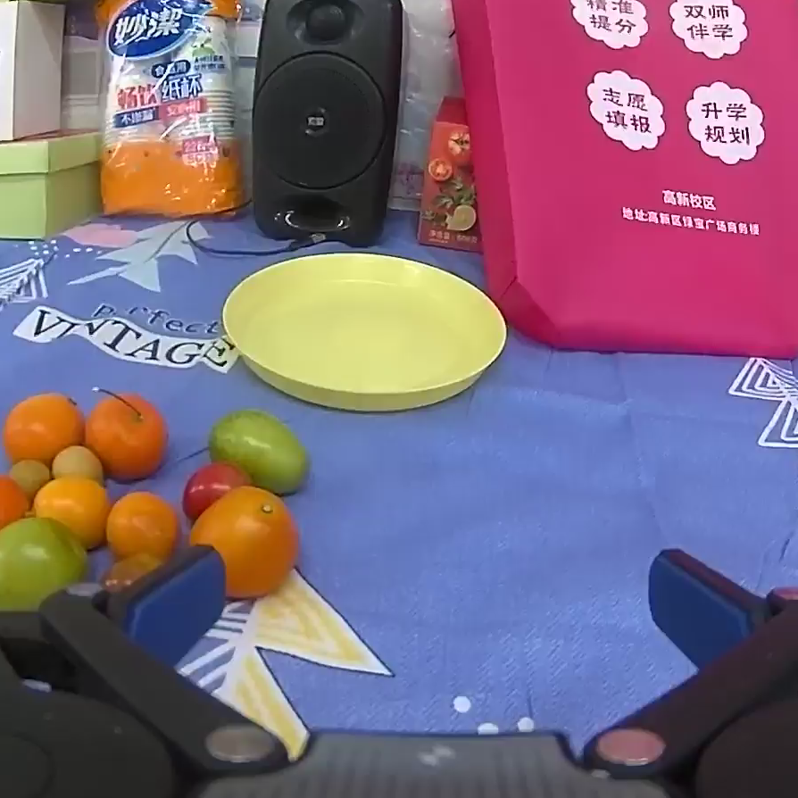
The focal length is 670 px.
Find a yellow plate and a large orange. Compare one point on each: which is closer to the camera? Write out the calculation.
Yellow plate: pixel (349, 331), depth ≈ 44.3 cm
Large orange: pixel (250, 528), depth ≈ 22.7 cm
Compare the depths: 22.7 < 44.3
Closer to the camera: large orange
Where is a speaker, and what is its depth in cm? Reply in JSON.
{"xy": [329, 41], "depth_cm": 49.7}
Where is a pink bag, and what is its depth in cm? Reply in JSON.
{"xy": [642, 81], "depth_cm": 47.8}
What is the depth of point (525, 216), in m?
0.43
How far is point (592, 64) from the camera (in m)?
0.47
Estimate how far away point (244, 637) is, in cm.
21.7
